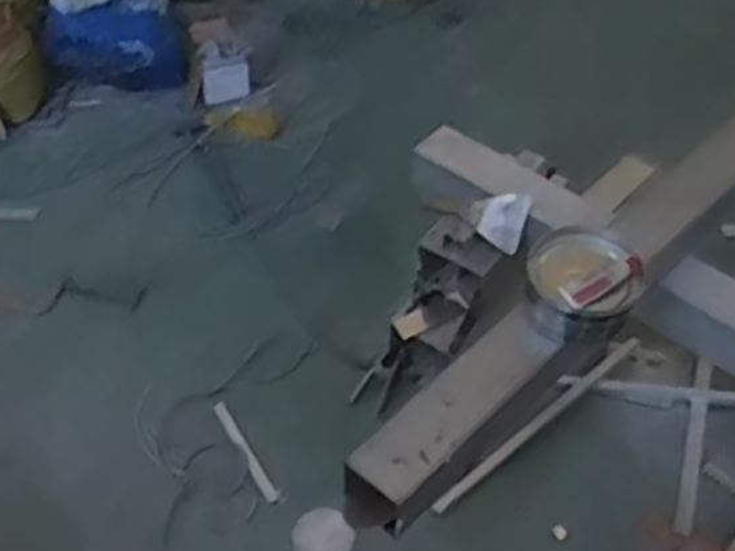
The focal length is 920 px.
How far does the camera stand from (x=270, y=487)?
1.865 meters

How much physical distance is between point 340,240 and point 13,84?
107.3cm

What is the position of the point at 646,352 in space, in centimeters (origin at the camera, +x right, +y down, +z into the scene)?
(61.4, 17.0, 201.4)

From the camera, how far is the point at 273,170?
2.625m

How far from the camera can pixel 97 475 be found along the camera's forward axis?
6.706 ft

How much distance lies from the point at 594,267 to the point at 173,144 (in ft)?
4.812

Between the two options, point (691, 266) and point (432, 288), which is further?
point (432, 288)

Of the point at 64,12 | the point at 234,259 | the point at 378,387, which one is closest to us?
the point at 378,387

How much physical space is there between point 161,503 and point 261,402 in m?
0.316

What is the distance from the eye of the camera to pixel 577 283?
138.3cm

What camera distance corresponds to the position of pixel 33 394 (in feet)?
7.133

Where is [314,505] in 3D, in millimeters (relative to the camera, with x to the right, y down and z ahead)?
(-109, 473, 1860)

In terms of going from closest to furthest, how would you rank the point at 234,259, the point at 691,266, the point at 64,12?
the point at 691,266, the point at 234,259, the point at 64,12

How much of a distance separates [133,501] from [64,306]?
0.566m

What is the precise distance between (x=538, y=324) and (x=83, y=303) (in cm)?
127.7

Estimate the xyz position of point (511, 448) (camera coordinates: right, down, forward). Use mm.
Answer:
(303, 365, 1918)

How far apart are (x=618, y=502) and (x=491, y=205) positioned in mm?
711

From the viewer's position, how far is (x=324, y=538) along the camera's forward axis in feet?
5.828

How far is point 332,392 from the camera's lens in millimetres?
2070

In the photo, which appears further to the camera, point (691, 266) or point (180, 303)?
point (180, 303)

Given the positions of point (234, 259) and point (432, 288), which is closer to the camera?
point (432, 288)

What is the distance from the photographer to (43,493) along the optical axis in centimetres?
206.7

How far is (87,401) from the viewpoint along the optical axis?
2.118 m
